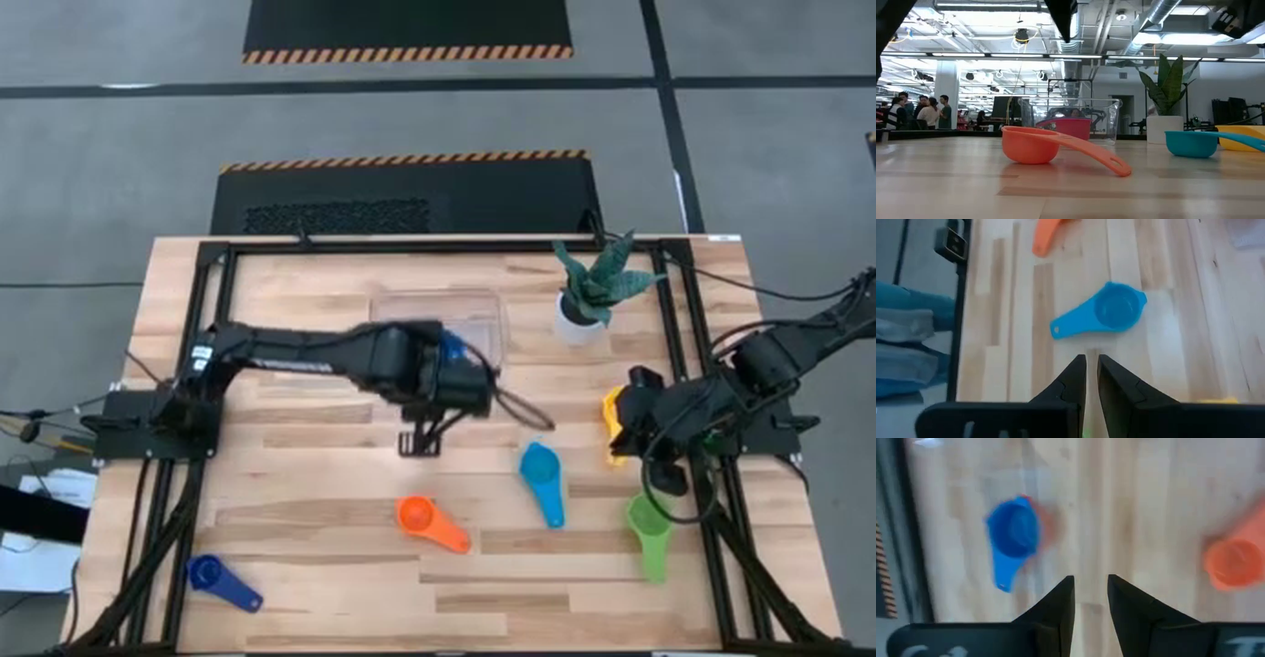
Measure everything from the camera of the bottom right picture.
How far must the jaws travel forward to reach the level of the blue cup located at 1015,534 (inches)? Roughly 7.5 inches.
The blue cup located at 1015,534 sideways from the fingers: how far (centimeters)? Left by 9.7 centimeters.
